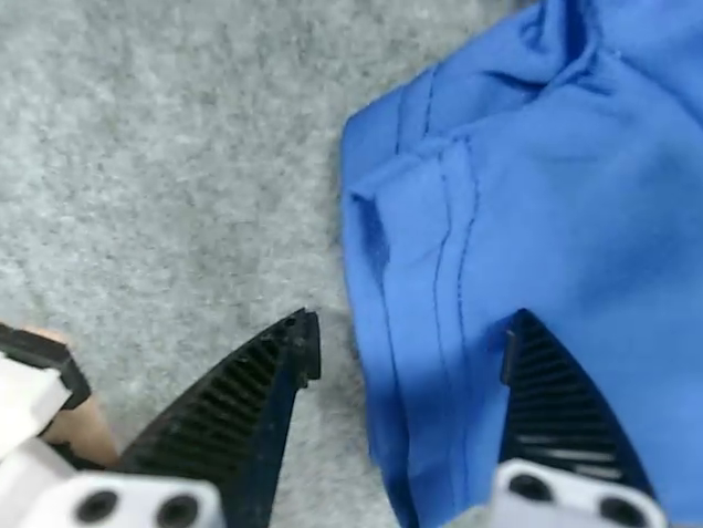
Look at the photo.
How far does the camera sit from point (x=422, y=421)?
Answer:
4.8 in
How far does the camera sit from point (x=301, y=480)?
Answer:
6.1 in
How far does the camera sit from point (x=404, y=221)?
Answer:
4.0 in
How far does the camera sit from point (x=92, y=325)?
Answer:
5.2 in
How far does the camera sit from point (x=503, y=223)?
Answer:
4.1 in
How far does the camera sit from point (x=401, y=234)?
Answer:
4.0 in
